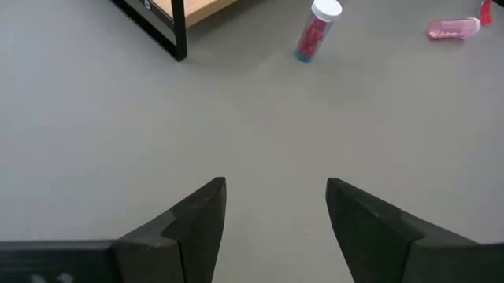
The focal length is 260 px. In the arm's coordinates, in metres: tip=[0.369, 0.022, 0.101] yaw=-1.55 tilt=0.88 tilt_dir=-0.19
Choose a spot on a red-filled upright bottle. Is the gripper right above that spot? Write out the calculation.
Red-filled upright bottle: pixel (315, 31)
Spot straight below the gripper: (237, 228)
Error right in the picture ≈ 0.060 m
Error up in the picture ≈ 0.173 m
Picture right, in the arm's axes = (cos(yaw), sin(yaw)) = (cos(-1.55), sin(-1.55)) = (0.021, -1.000)
Picture up, in the arm's axes = (-sin(yaw), cos(yaw)) = (1.000, 0.021)
Move = error right · picture right + error up · picture up = 0.060 · (0.021, -1.000) + 0.173 · (1.000, 0.021) = (0.174, -0.056) m
New position = tip + move = (0.369, 0.022) + (0.174, -0.056) = (0.543, -0.034) m
Distance to move = √(0.174² + (-0.056)²) = 0.183 m
Lined up (within 0.02 m)? 0.183 ≥ 0.02, so no
